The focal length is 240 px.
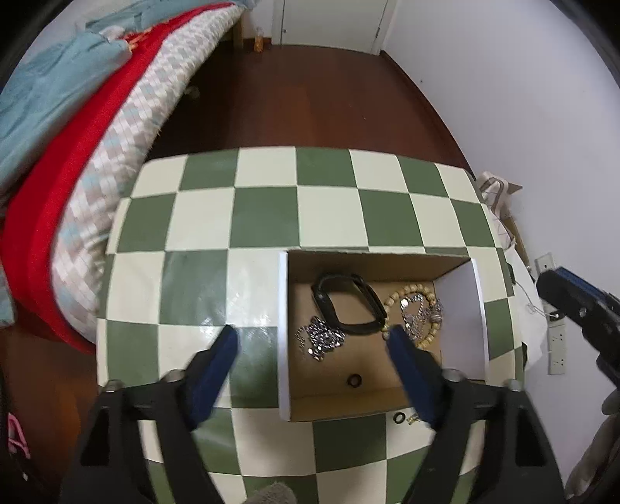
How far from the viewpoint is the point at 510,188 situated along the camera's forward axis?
1.866ft

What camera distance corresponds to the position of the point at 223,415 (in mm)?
178

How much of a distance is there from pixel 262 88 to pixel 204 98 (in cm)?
32.3

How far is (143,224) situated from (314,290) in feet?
0.71

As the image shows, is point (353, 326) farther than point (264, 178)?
No

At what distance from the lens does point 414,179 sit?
0.30 m

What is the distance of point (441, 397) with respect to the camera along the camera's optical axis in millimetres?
63

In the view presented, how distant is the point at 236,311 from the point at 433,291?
0.698 feet

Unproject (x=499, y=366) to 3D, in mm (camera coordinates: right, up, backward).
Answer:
(255, -141, -225)

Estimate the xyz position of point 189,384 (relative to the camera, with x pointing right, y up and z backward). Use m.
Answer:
(-0.040, -0.040, -0.063)

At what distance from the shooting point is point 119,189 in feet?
0.87

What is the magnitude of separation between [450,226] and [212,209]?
1.006ft

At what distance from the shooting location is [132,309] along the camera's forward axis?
196mm

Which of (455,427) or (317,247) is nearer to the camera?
(455,427)

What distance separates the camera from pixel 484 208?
0.31 m

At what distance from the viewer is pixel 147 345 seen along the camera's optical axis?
0.616 ft

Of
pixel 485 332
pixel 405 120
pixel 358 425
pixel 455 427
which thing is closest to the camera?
pixel 455 427

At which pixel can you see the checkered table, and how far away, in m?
(267, 217), 0.252 m
